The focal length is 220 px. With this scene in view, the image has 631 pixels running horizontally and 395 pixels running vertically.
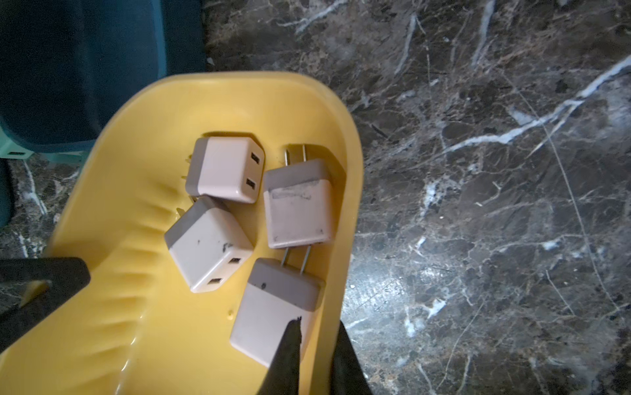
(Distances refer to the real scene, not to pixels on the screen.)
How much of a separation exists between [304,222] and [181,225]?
79 millimetres

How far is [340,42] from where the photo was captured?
187mm

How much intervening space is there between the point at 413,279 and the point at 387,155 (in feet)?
0.34

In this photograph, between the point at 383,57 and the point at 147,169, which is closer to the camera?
the point at 147,169

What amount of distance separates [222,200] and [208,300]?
0.215ft

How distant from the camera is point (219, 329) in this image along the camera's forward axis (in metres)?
0.15

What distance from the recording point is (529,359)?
0.595 feet

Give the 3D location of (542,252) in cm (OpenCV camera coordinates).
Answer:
(18.1, 3.8, 17.3)

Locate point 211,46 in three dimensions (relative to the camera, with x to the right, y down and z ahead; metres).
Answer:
(-0.095, -0.136, 0.209)

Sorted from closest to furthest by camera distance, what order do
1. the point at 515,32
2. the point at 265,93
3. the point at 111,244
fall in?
the point at 265,93 → the point at 111,244 → the point at 515,32

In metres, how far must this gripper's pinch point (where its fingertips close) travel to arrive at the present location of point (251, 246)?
0.06

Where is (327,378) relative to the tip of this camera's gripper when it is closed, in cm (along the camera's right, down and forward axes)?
(0.4, -0.2, -3.0)

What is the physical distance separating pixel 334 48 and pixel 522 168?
0.17 metres

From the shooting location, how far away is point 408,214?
18.9 centimetres

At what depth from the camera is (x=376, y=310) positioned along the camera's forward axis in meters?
0.20

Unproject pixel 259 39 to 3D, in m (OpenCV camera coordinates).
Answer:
(-0.048, -0.136, 0.200)

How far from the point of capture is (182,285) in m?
0.16

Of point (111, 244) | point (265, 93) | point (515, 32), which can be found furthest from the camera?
point (515, 32)

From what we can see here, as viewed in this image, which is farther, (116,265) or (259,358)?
(116,265)

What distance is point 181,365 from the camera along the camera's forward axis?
151 mm

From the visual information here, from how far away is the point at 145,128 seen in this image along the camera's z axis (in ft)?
0.43

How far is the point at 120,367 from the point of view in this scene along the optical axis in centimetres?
14.9

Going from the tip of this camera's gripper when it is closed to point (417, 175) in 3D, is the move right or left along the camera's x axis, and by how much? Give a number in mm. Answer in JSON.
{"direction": "right", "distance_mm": 87}

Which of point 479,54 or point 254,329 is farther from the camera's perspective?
point 479,54

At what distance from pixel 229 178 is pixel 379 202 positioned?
4.93 inches

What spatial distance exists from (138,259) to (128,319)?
0.04 metres

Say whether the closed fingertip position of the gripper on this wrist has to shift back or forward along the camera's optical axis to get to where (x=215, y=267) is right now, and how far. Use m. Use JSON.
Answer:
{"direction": "forward", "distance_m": 0.030}
